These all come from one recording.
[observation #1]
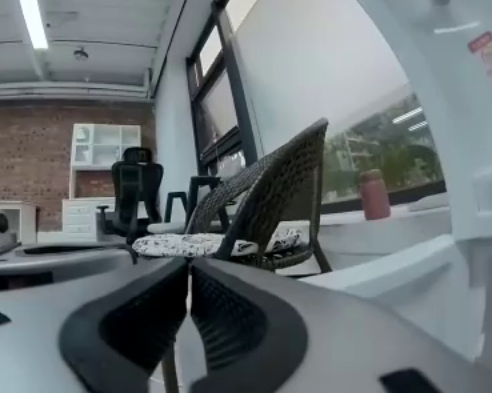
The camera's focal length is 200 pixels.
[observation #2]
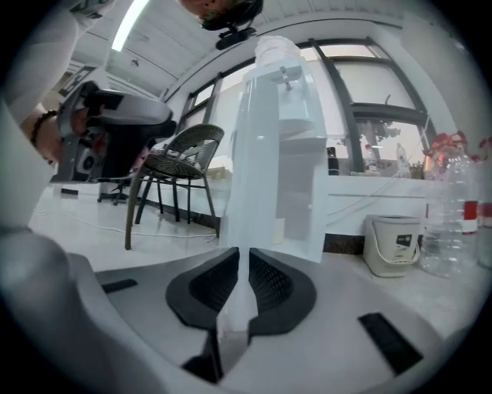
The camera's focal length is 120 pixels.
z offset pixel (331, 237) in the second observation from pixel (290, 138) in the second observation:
0.16 metres
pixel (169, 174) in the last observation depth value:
0.71 metres
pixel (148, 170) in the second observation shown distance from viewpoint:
0.60 metres
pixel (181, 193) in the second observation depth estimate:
1.12 metres
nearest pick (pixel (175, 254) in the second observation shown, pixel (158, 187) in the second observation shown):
pixel (175, 254) in the second observation shown
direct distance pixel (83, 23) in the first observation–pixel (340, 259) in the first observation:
3.23 metres
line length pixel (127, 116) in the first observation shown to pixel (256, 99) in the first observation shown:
2.50 metres
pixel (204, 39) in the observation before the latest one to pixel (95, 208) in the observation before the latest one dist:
2.46 metres
